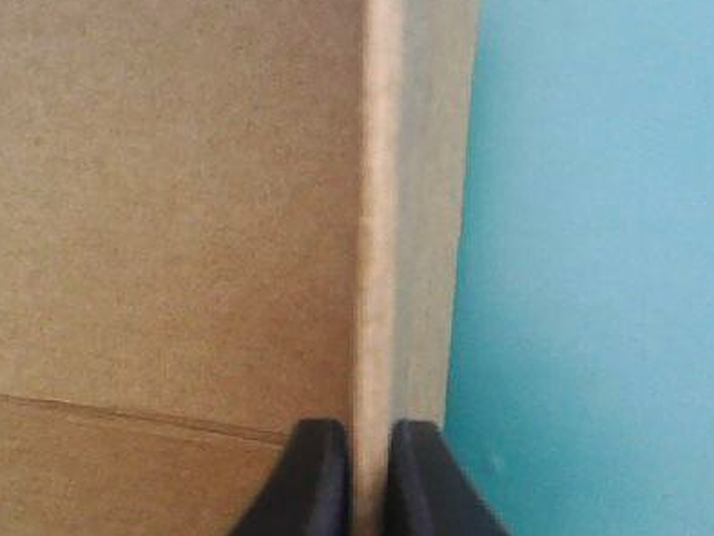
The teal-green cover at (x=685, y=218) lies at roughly 24.9 cm from the camera.
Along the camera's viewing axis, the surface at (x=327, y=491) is 9.7 cm out.
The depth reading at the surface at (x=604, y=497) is 24.4 cm.
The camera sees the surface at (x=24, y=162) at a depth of 22.2 cm.
